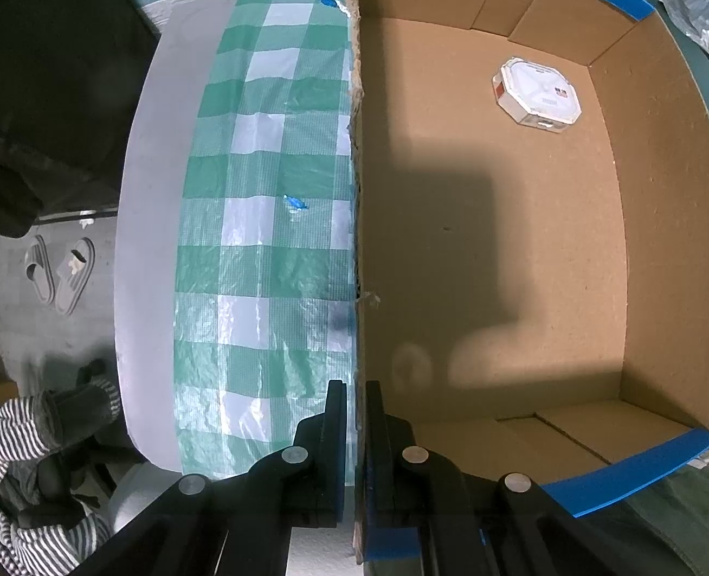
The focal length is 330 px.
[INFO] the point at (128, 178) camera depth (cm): 18.7
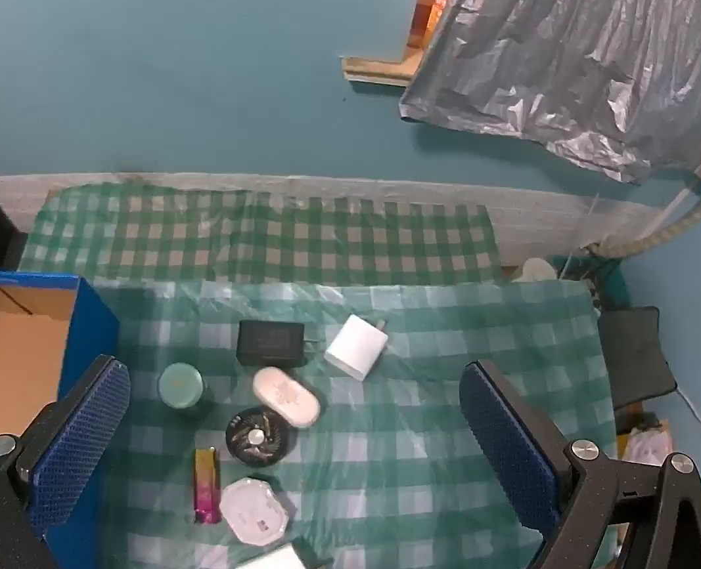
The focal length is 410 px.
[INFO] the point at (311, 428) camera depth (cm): 39.6
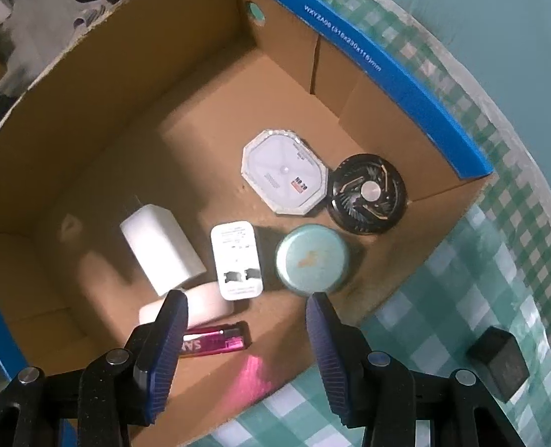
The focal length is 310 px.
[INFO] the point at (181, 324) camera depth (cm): 10.2
